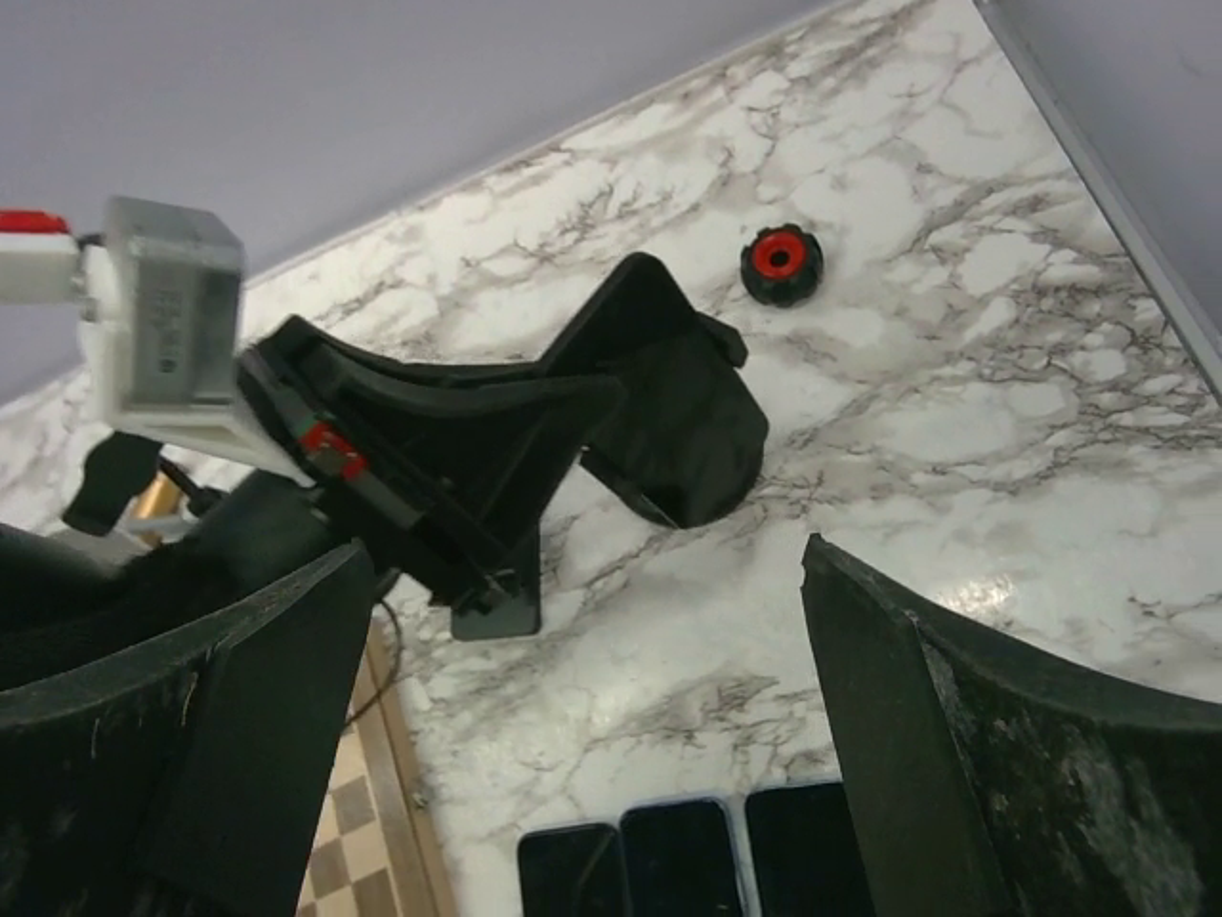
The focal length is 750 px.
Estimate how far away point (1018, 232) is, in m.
0.507
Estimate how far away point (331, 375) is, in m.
0.214
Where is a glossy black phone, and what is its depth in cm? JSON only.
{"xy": [569, 868], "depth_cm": 46.9}
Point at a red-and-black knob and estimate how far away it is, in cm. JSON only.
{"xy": [783, 262], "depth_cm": 53.9}
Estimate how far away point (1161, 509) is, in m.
0.427
